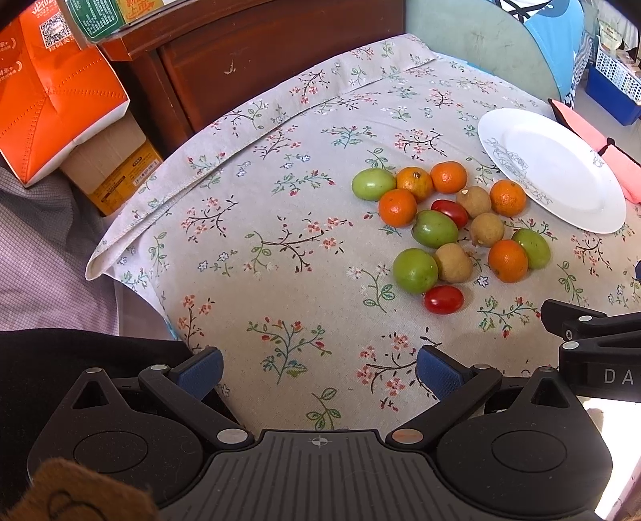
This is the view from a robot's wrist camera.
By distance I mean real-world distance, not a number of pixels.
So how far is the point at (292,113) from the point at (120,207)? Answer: ~0.303 m
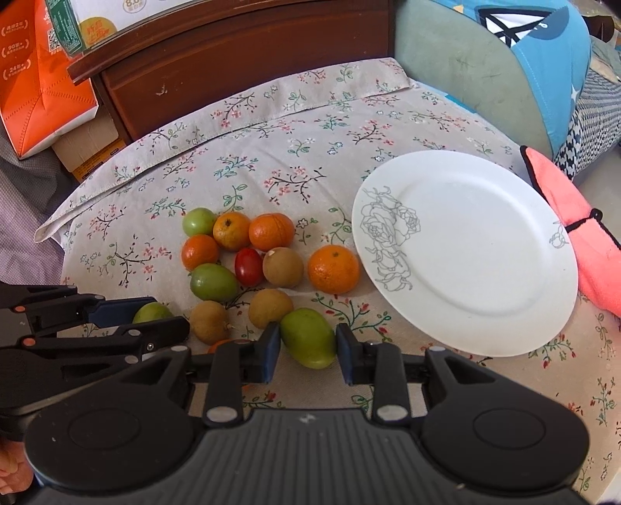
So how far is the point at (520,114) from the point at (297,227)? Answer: ~0.340 m
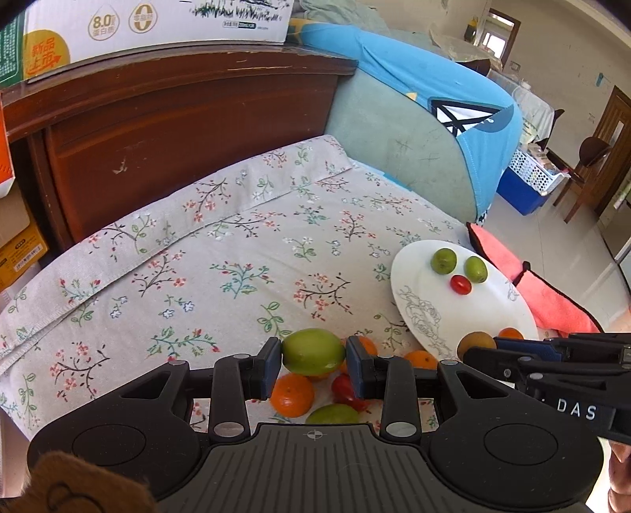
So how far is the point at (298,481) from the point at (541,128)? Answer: ~2.686 m
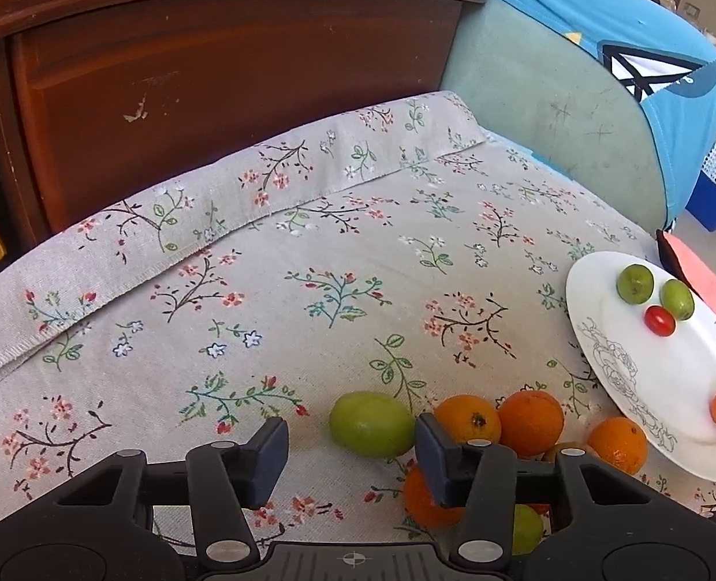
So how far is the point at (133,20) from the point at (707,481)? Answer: ~0.418 m
